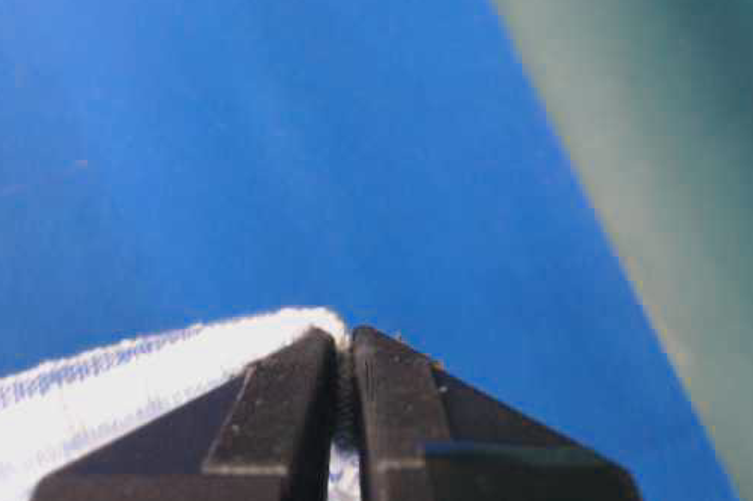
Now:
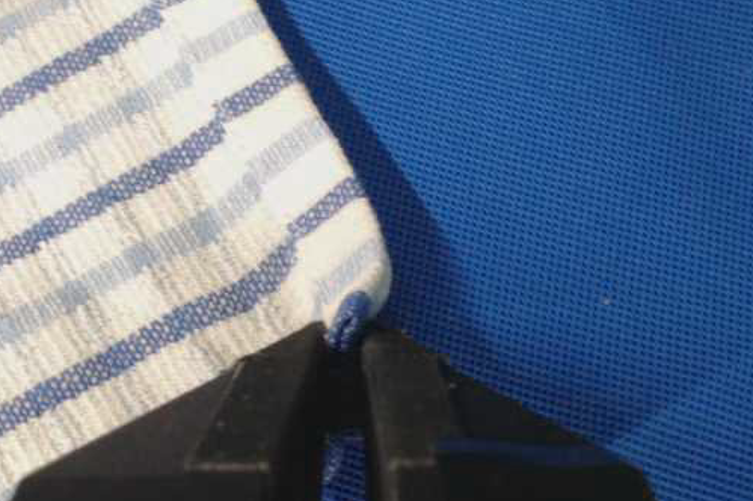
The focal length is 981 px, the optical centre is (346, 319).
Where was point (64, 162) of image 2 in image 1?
[226, 323]
